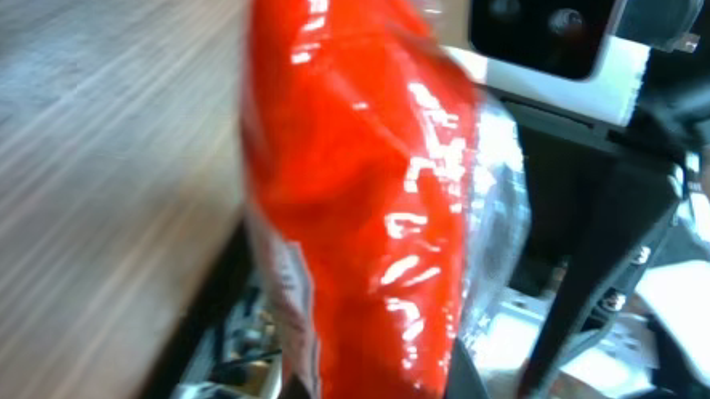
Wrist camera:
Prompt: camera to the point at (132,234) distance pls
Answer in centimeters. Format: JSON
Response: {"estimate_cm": 22.8}

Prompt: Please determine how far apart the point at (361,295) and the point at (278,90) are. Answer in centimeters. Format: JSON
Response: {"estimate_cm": 3.1}

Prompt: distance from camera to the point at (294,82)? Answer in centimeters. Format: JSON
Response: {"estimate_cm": 7.4}

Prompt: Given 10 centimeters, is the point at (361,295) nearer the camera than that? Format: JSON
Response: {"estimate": true}

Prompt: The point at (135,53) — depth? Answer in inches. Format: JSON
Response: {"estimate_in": 7.1}

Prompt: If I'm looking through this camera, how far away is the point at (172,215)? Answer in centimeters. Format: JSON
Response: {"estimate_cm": 26.8}

